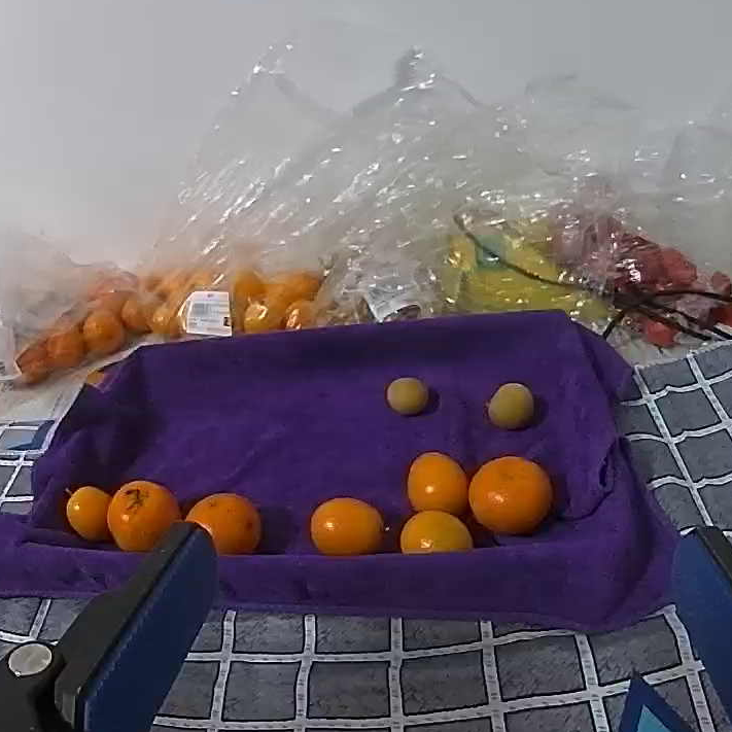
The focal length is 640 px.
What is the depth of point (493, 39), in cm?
49.5
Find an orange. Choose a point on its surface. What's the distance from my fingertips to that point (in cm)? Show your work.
Where the fingertips would meet: at (451, 533), depth ≈ 12.9 cm
Orange: at (511, 492), depth ≈ 30.3 cm
Ahead = object depth - fingertip depth = 30.3 - 12.9 = 17.4 cm
Right of the fingertips ≈ 3.0 cm
Down from the fingertips ≈ 2.9 cm
Total distance = √(ahead² + right² + down²) = √(17.4² + 3.0² + 2.9²) = 17.9 cm
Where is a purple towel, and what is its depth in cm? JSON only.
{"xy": [287, 422], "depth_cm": 41.4}
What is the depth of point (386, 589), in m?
0.278
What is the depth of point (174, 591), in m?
0.083
